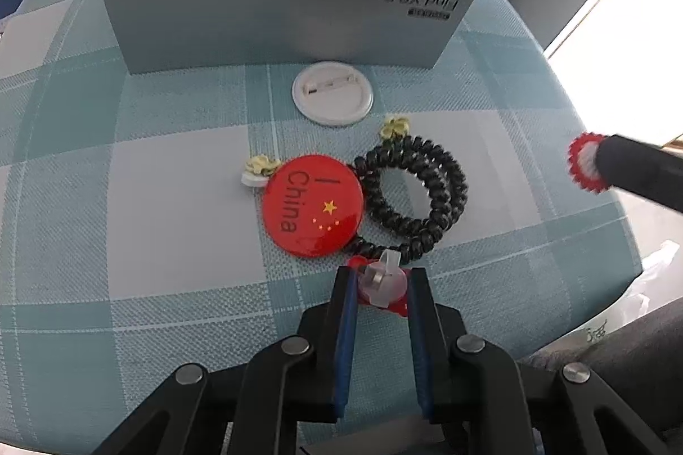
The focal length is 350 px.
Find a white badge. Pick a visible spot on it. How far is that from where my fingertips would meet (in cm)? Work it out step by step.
Where the fingertips would meet: pixel (378, 285), depth ~ 13.1 cm
White badge: pixel (332, 93), depth ~ 17.1 cm
Ahead = object depth - fingertip depth = 17.1 - 13.1 = 4.0 cm
Right of the fingertips ~ -2.4 cm
Down from the fingertips ~ -8.7 cm
Distance = sqrt(ahead**2 + right**2 + down**2) = sqrt(4.0**2 + (-2.4)**2 + (-8.7)**2) = 9.9 cm
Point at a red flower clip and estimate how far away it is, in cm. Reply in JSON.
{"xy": [377, 287], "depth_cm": 11.8}
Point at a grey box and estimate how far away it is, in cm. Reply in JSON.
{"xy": [290, 31], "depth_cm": 15.4}
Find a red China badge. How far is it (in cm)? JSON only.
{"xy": [313, 206], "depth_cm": 13.6}
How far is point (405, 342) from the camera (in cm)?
13.5
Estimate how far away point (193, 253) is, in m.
0.125
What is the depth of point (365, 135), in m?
0.170
